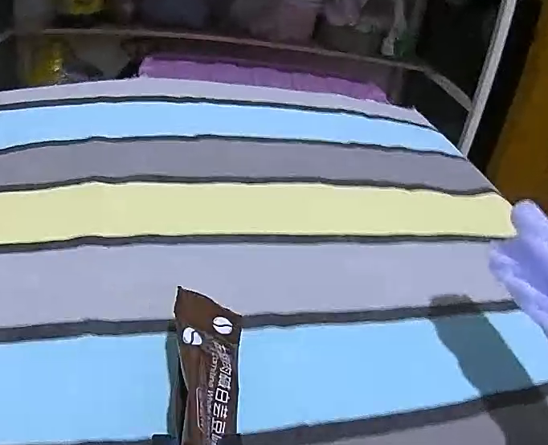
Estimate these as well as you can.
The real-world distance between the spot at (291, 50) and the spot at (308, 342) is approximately one thousand forty millimetres.
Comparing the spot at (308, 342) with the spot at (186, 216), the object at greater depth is the spot at (186, 216).
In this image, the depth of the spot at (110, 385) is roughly one hundred fifty-one millimetres.
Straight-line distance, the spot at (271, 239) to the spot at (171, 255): forty-nine millimetres.
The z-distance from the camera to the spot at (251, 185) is two hundred seventy-two millimetres.
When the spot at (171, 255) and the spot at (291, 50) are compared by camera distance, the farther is the spot at (291, 50).
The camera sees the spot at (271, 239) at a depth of two hundred thirty-five millimetres.
